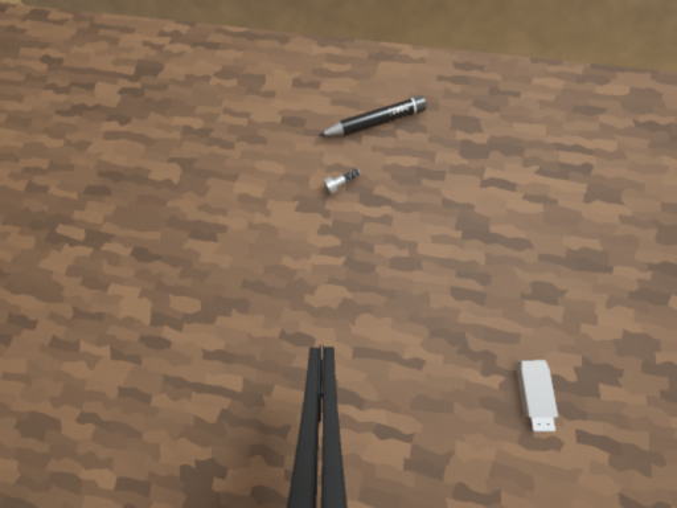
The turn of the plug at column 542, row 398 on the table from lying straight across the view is 88 degrees.
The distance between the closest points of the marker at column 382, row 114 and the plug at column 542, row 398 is 223 millimeters.
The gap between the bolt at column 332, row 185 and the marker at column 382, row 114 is 36 millimeters.
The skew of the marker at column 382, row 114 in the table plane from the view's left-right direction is 17 degrees.
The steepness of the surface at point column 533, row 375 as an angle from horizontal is 1 degree.
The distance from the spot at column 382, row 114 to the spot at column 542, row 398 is 256 millimeters.
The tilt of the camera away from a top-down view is 16 degrees.
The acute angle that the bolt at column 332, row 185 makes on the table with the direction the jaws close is 28 degrees.
